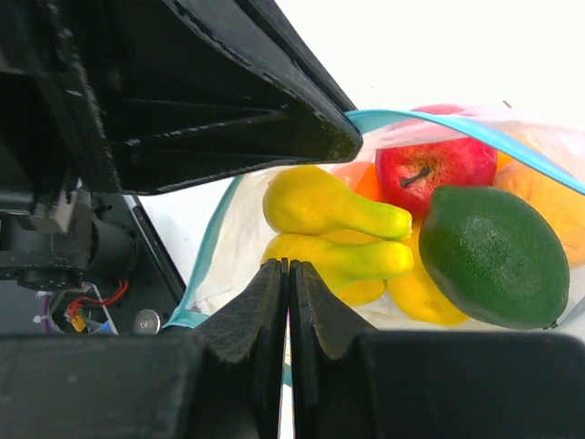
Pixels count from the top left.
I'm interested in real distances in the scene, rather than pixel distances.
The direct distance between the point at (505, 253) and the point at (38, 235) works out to 31.2 cm.
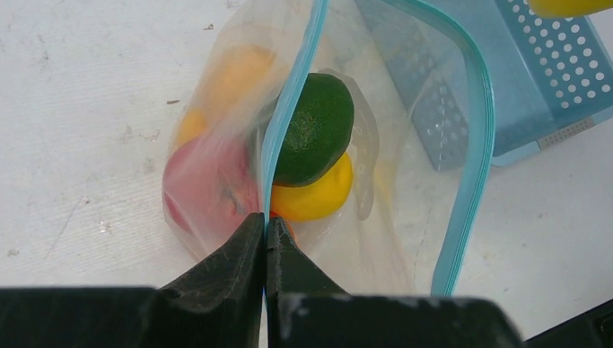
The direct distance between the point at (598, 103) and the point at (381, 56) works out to 24.7 cm.
